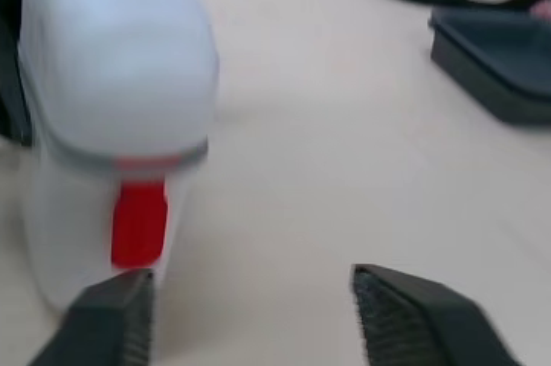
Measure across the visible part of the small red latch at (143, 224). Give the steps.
Physical size ≈ 1.5 cm
Edge pixels: (113, 224), (167, 224)
Size in the image = 167 - 113 = 54 px
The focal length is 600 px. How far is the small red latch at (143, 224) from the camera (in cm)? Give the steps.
Distance from the camera = focal length × physical size / size in the image = 600 × 1.5 / 54 = 16.7 cm
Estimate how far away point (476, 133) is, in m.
0.356
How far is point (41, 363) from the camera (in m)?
0.069
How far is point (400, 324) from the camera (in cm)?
8.1
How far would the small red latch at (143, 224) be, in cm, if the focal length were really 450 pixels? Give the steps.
Distance from the camera = focal length × physical size / size in the image = 450 × 1.5 / 54 = 12.5 cm
